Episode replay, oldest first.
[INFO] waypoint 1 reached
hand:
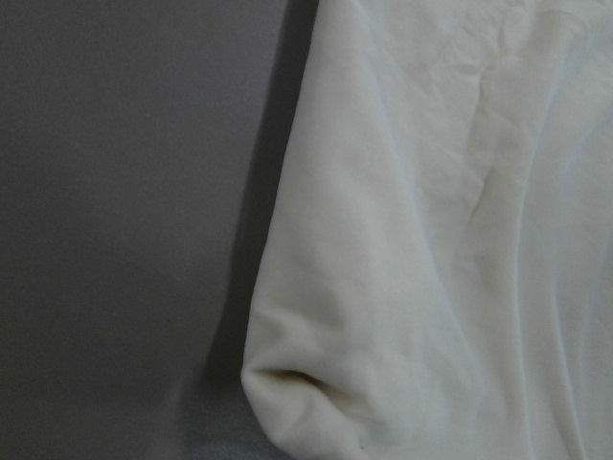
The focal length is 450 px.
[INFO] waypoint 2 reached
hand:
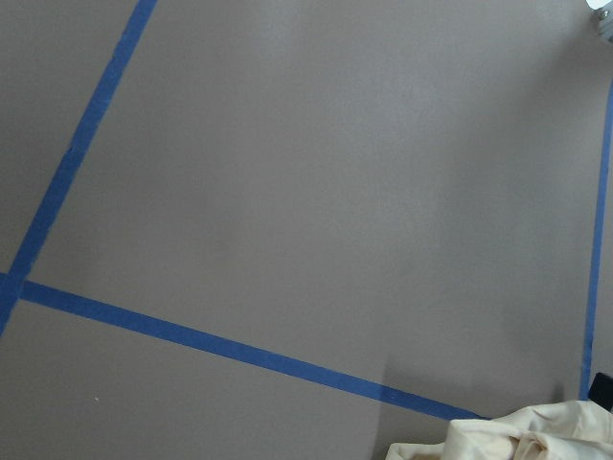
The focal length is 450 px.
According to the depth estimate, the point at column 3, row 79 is 10 inches from the camera.
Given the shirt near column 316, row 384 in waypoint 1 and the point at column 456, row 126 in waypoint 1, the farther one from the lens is the point at column 456, row 126 in waypoint 1.
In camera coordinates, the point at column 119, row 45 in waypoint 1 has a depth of 5 inches.
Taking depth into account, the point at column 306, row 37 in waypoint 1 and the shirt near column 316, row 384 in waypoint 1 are 5 inches apart.
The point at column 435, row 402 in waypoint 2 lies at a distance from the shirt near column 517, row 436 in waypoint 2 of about 2 inches.
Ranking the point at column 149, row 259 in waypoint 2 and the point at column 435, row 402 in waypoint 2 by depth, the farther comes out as the point at column 435, row 402 in waypoint 2.
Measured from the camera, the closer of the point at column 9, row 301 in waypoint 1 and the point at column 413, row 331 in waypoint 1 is the point at column 9, row 301 in waypoint 1.
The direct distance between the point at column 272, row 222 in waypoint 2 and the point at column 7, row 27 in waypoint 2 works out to 7 inches.
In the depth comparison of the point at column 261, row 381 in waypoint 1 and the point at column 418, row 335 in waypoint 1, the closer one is the point at column 261, row 381 in waypoint 1.
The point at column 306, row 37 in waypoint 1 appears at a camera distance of 6 inches.
